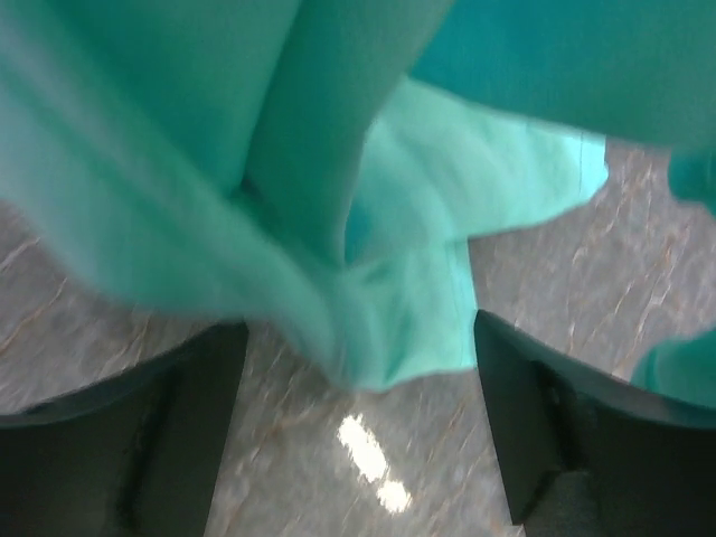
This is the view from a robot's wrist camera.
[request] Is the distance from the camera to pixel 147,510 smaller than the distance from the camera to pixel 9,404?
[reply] Yep.
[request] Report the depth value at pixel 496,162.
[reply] About 20.8 centimeters.
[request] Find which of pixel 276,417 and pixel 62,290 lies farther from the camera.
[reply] Pixel 276,417.
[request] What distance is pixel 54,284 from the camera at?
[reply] About 15.0 centimeters.
